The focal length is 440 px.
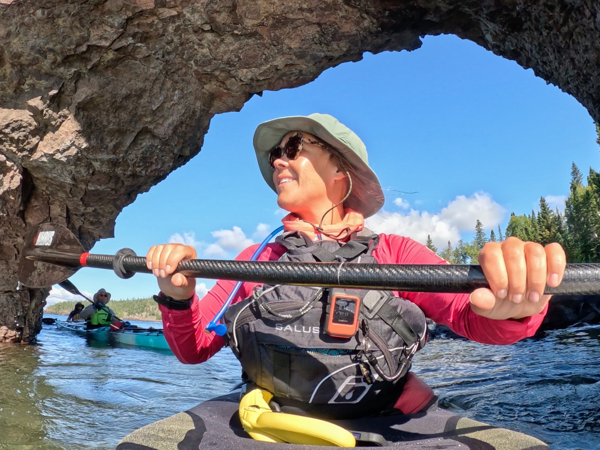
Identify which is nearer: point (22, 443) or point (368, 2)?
point (22, 443)

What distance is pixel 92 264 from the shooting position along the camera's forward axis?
83.2 inches

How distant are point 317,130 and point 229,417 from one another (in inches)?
57.5

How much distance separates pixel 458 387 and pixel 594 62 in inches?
187

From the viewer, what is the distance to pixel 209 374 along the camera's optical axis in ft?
22.1

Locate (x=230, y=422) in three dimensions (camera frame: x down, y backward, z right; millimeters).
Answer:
(893, -1954, -314)

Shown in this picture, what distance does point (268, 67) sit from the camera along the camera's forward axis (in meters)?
7.68

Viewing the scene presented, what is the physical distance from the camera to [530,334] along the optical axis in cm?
144

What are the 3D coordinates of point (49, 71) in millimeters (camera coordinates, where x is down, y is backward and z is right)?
(-2415, -6576, -3945)

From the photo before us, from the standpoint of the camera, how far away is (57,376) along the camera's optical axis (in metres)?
5.08

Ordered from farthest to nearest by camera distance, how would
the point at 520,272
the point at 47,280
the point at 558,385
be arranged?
1. the point at 558,385
2. the point at 47,280
3. the point at 520,272

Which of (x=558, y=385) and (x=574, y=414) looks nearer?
(x=574, y=414)

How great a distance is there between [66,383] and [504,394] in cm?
448

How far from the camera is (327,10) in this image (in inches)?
278

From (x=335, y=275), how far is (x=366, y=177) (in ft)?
3.62

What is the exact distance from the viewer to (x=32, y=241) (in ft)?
8.48

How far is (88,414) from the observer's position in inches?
132

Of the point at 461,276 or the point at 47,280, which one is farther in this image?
the point at 47,280

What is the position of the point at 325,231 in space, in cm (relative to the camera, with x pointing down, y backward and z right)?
(3, -225, 12)

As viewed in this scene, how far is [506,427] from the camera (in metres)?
3.04

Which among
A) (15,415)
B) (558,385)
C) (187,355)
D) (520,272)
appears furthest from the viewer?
(558,385)

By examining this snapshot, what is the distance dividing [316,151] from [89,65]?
606cm

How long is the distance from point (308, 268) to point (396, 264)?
0.95 ft
